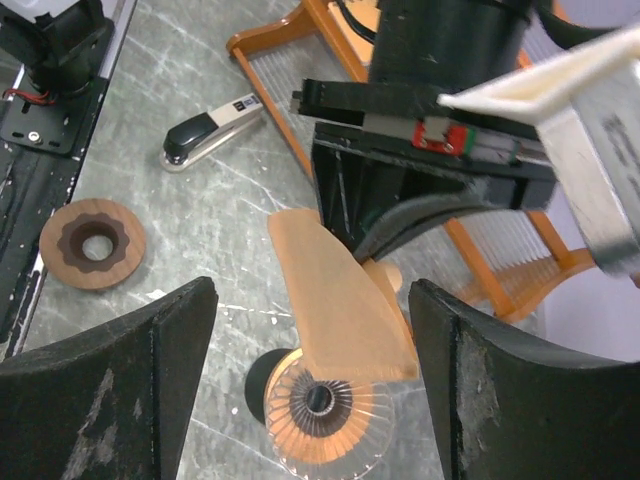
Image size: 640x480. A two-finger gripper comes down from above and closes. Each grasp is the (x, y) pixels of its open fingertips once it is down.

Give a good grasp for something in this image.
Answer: [[201, 105], [213, 162]]

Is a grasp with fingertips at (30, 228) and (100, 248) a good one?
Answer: Yes

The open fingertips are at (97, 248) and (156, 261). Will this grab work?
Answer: Yes

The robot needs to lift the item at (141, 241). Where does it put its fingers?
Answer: [[97, 246], [147, 219]]

